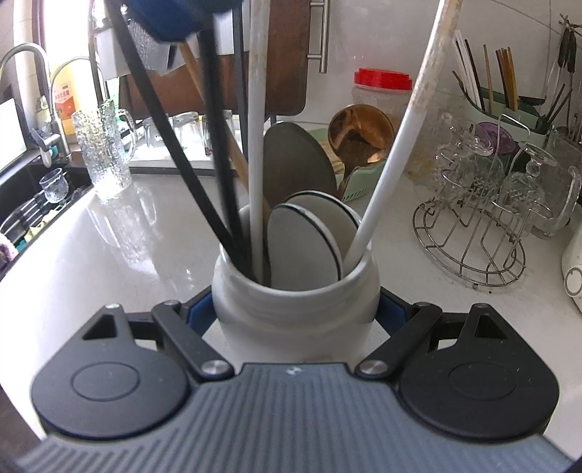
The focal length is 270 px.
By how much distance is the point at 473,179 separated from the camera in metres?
0.27

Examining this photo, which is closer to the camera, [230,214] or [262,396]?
[262,396]

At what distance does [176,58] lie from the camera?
1.068 ft

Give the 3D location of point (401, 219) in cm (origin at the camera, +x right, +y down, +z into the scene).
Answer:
(13.8, -0.7, 33.0)

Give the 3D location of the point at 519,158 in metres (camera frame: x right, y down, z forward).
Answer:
(0.283, -0.084, 0.244)

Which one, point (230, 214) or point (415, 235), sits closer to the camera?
point (230, 214)

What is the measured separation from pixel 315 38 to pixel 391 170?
39.9cm

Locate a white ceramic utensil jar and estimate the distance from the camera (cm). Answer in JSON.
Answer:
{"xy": [295, 306], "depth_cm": 8.6}

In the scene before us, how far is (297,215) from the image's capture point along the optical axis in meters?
0.10

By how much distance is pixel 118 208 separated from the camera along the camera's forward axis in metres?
0.36

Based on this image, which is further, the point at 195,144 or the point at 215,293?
the point at 195,144

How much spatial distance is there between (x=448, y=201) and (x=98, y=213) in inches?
20.83

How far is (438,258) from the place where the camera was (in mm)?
274

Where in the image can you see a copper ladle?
(360, 135)

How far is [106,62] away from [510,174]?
0.63 meters

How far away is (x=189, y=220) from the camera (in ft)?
1.09

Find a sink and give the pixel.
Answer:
(33, 204)

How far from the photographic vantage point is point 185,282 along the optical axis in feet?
0.82

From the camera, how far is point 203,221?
13.01 inches

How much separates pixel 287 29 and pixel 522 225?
441 mm
